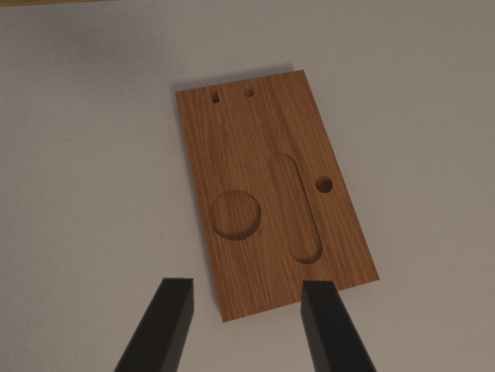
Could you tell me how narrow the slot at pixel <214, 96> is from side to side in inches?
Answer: 0.2
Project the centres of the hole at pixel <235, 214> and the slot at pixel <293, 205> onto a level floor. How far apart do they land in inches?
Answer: 1.8
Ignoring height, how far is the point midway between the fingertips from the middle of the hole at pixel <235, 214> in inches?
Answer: 2.2
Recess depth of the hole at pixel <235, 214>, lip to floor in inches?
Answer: 0.2
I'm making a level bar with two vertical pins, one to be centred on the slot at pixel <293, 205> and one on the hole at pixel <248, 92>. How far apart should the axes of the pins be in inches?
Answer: 4.1
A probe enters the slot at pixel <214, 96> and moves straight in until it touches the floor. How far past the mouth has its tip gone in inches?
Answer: 0.3
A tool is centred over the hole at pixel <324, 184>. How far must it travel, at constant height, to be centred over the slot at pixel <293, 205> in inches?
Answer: 1.2
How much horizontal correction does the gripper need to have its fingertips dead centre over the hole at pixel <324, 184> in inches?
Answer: 4.1
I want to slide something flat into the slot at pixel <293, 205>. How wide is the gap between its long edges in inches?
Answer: 1.0
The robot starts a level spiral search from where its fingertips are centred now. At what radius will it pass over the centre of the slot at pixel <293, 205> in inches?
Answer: 3.0
